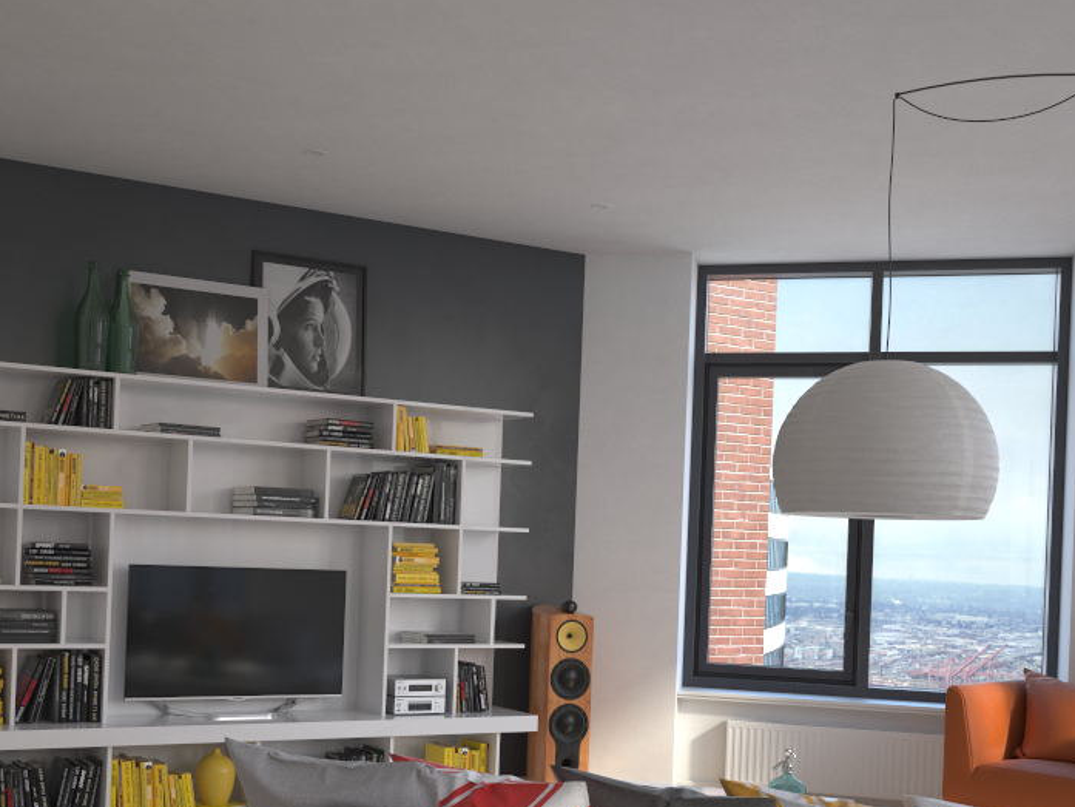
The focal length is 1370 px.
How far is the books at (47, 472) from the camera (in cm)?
605.9
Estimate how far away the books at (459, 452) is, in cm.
703.2
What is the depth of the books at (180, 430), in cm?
635.3
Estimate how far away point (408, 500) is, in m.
6.832
